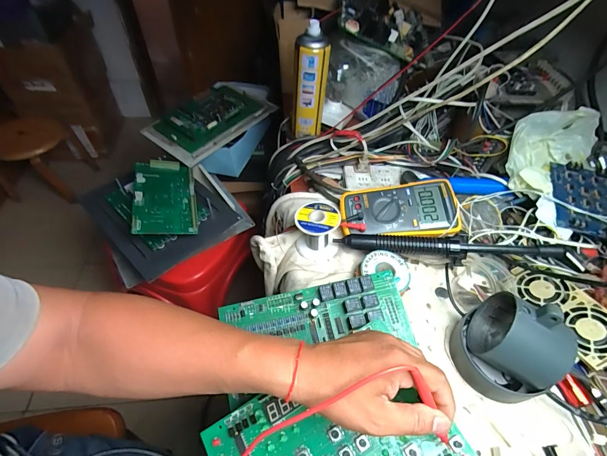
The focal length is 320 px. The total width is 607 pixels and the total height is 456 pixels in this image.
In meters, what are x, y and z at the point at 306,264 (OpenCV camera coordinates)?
(0.004, 0.054, 0.484)

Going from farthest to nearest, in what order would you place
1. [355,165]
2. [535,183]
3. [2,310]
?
[355,165] → [535,183] → [2,310]

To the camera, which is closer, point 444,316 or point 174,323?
point 174,323

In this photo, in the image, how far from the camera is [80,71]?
4.066 ft

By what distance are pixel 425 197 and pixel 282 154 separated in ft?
1.029

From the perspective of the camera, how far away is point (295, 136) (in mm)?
693

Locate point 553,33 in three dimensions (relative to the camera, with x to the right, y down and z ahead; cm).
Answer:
(29.9, -23.3, 38.6)

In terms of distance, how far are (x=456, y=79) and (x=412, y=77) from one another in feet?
0.427

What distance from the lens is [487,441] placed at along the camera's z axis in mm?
350

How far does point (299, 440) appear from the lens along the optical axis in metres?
0.311

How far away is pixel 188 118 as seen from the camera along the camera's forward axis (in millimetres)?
819

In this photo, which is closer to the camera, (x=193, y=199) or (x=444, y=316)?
(x=444, y=316)

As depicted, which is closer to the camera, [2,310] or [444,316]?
[2,310]

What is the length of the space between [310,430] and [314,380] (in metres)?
0.088

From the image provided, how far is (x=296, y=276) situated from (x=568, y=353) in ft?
1.054

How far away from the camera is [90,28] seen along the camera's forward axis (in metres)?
1.216

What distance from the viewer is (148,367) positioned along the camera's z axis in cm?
27.9

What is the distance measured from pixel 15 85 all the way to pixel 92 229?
58.3 cm

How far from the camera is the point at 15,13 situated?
3.348ft

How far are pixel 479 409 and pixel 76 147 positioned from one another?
1692 mm

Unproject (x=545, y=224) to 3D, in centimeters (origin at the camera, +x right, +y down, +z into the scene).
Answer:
(35.1, -0.4, 46.8)

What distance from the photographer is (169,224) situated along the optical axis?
2.051ft

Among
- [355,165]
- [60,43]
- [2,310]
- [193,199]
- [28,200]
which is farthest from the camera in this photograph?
[28,200]
